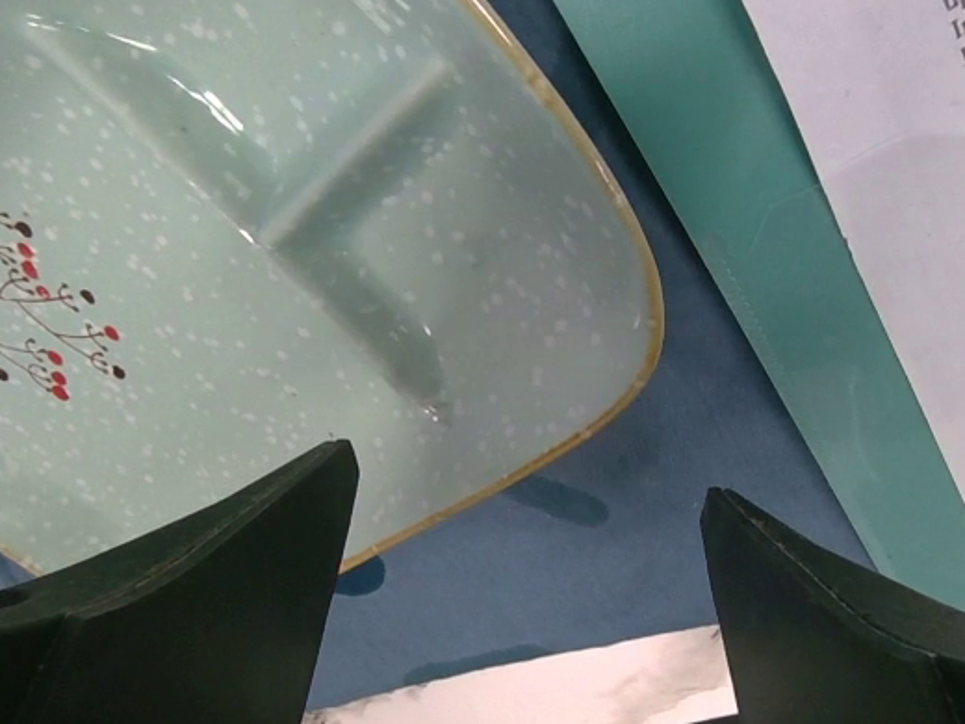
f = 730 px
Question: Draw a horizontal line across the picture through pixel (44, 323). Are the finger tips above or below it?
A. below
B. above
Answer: A

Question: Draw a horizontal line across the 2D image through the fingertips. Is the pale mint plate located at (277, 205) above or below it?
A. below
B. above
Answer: B

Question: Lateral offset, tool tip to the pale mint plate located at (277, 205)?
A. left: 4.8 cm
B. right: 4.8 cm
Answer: A

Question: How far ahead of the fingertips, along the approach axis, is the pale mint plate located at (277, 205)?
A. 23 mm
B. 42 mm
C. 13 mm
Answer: B

